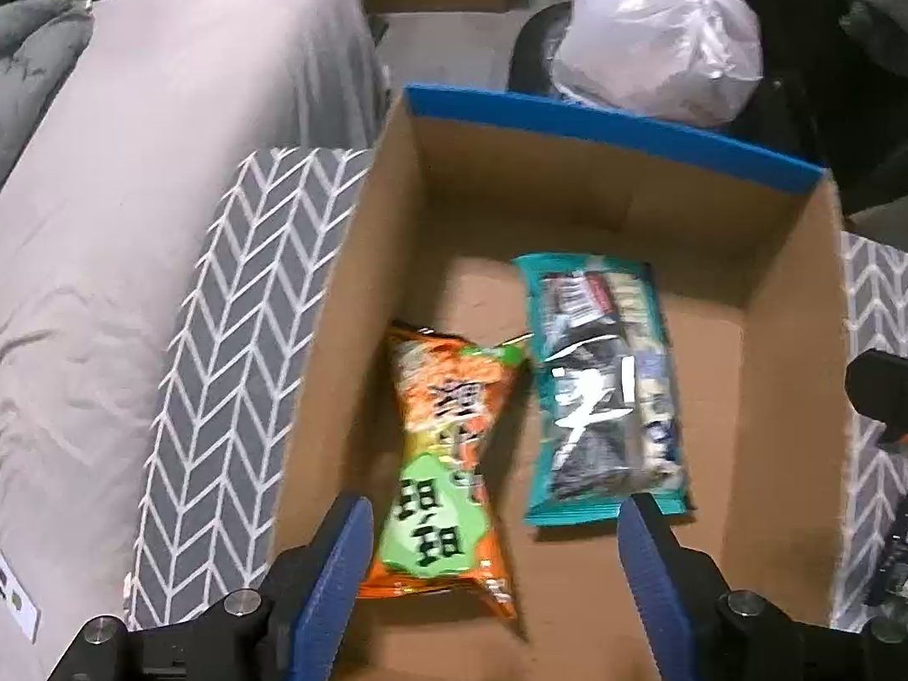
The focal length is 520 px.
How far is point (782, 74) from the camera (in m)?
0.63
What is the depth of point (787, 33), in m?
0.56
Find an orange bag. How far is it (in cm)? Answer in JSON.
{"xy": [449, 466], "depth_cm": 22.9}
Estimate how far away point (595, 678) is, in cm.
25.3
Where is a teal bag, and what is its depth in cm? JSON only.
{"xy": [605, 391], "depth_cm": 26.3}
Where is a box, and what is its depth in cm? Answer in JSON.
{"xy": [790, 273], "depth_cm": 24.5}
